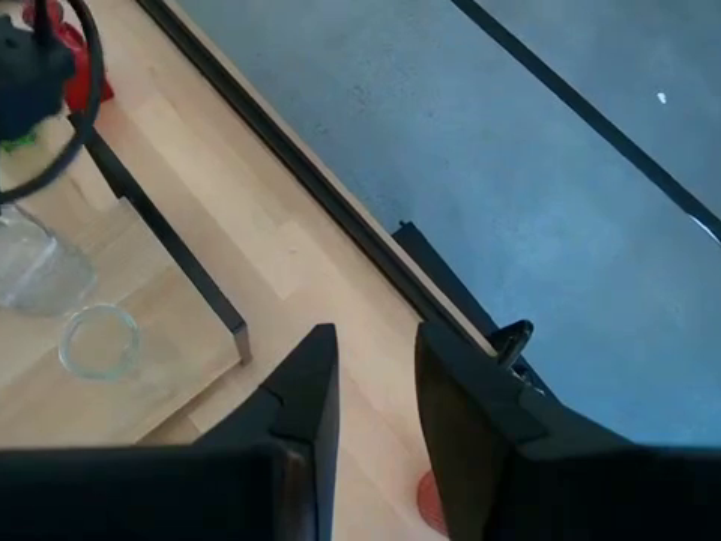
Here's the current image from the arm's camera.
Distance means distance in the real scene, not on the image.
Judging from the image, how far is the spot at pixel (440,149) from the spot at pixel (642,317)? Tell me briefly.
Somewhere around 0.80m.
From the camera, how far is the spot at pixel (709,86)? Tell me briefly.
Close to 1.89m.
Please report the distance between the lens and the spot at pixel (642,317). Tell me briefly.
1.55m.
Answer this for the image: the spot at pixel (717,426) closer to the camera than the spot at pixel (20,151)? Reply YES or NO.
NO
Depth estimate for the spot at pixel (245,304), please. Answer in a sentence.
That's 0.49m.
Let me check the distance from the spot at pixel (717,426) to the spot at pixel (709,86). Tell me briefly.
approx 1.23m
